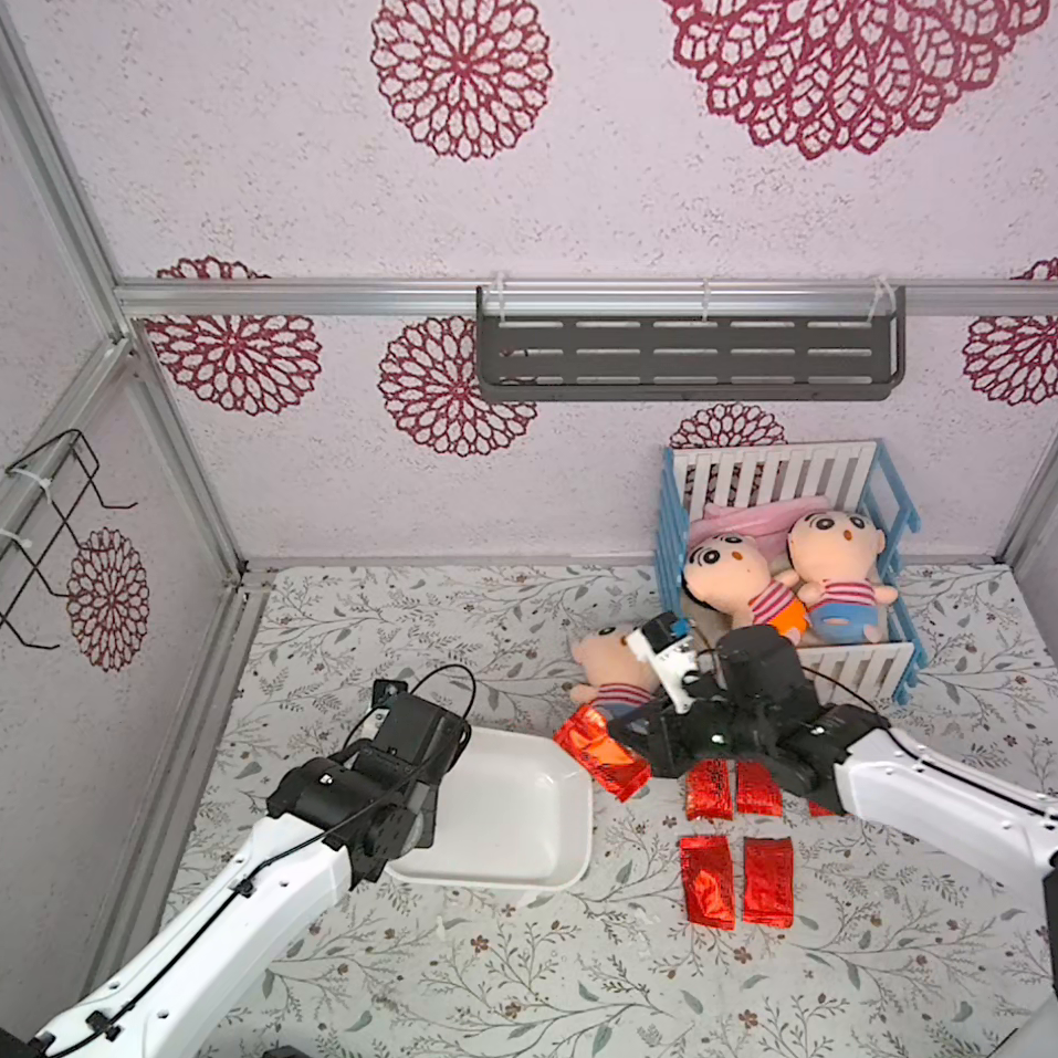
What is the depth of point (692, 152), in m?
0.850
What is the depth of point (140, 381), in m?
1.008
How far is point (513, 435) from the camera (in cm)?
111.9
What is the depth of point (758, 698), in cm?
69.1
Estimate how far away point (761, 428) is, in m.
1.125
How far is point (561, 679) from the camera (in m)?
1.107
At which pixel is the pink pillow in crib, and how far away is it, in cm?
(766, 523), 113.6 cm
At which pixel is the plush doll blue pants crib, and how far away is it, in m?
(839, 551), 1.027 m
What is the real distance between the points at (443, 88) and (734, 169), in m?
0.304
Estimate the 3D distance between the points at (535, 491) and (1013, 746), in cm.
72.2
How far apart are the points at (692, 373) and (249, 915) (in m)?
0.748
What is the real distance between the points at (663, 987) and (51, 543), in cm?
75.9
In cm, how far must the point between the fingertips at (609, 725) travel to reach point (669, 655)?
12.0
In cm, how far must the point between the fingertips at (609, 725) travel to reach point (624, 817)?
17.5
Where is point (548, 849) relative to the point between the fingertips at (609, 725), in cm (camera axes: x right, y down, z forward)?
-6.7, 15.1, 9.1
